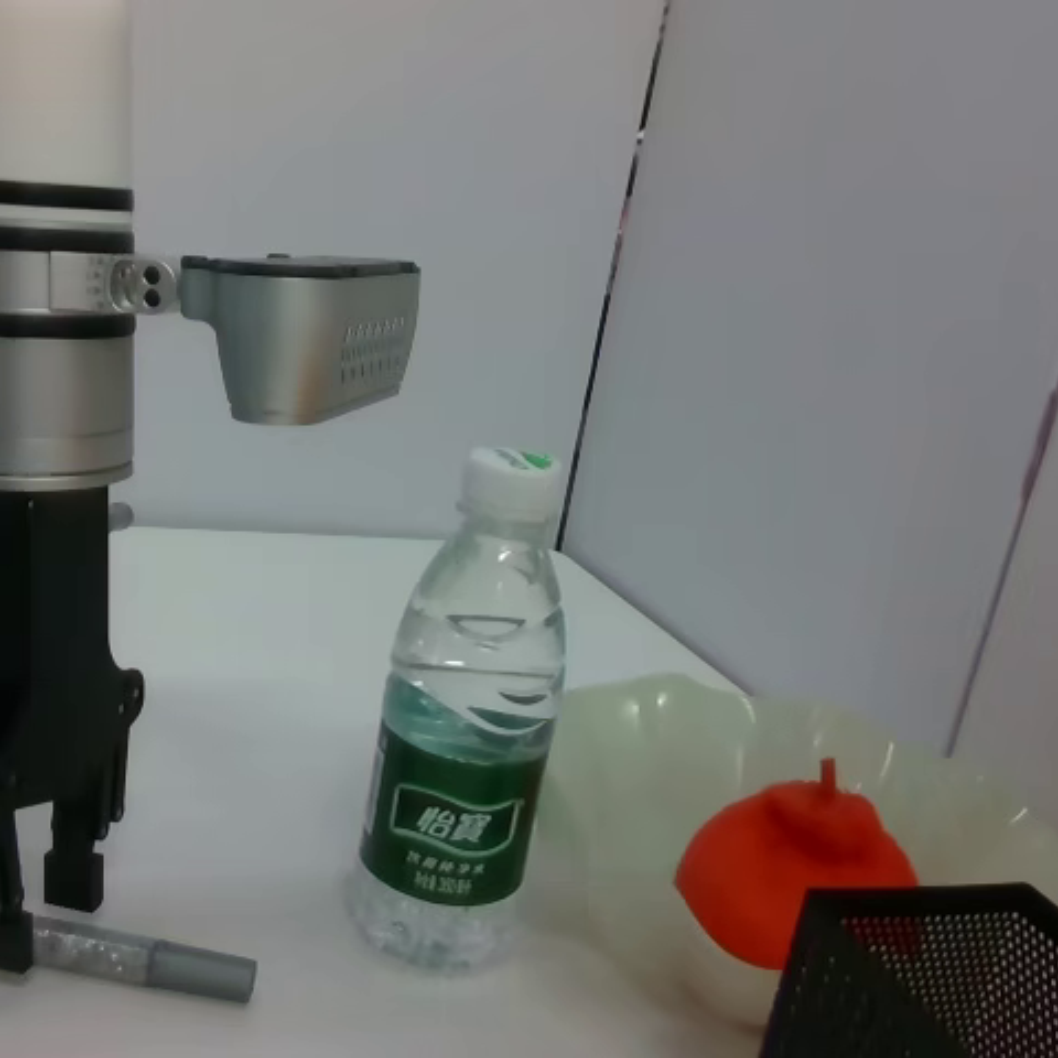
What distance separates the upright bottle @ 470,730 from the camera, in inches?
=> Around 17.1in
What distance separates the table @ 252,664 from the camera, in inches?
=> Around 27.0in
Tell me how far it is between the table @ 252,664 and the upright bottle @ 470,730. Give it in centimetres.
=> Around 27.2cm
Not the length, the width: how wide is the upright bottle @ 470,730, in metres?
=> Around 0.058m
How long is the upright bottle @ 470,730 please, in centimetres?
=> Around 17.8cm
